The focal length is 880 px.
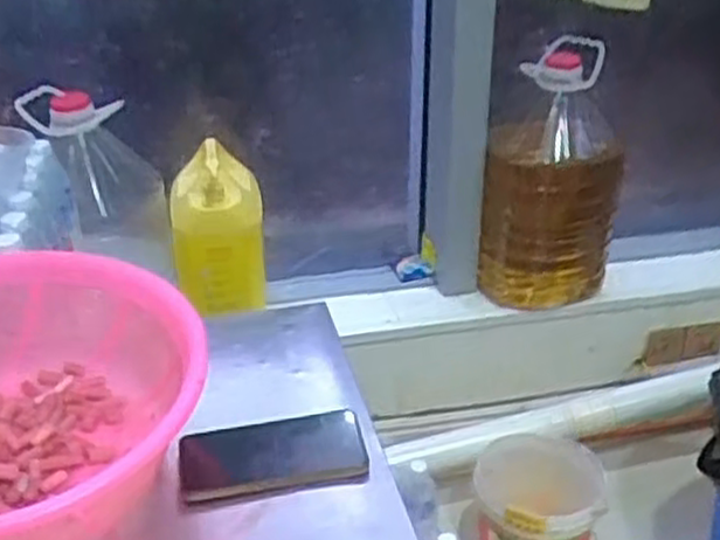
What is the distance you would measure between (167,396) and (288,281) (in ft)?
3.79

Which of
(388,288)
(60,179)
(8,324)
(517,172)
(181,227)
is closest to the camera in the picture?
(8,324)

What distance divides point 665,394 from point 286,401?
128.2 cm

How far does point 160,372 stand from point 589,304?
1.31 meters

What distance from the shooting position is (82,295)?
892 mm

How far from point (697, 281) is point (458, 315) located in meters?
0.57

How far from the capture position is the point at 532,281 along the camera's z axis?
189.8 centimetres

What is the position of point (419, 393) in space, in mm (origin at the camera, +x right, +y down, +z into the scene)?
(129, 272, 1949)

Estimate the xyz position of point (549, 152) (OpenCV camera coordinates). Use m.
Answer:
(0.370, -0.229, 1.757)

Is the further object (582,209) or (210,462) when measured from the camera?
(582,209)

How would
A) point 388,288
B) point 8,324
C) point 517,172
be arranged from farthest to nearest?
point 388,288 > point 517,172 > point 8,324

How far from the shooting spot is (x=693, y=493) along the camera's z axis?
194.6 cm

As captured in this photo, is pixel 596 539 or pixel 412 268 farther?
pixel 412 268

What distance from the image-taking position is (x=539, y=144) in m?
1.79

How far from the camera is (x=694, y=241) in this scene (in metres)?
2.14

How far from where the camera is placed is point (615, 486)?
6.660 feet

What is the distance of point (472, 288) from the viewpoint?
2.02m

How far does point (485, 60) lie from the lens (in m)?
1.80

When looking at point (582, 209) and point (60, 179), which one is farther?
point (582, 209)

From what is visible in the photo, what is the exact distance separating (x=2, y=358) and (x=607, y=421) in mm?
1351

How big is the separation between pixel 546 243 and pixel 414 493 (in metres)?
0.58

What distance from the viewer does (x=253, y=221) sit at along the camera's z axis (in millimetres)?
1710

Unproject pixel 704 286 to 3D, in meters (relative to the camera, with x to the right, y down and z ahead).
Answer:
(0.776, 0.039, 2.043)
